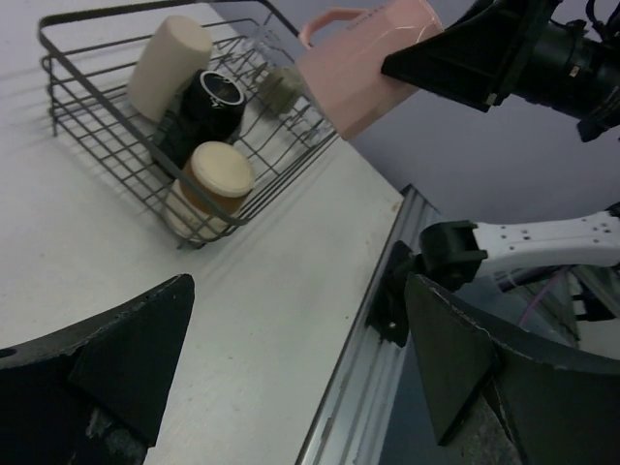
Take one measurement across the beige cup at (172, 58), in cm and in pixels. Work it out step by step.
Physical size: about 12.4 cm
Edge pixels: (134, 106), (199, 25)
Size in pixels = sqrt((199 - 134)^2 + (106 - 25)^2) = 104 px
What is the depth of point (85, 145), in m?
0.408
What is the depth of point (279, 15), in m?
0.621
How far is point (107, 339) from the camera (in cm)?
9.3
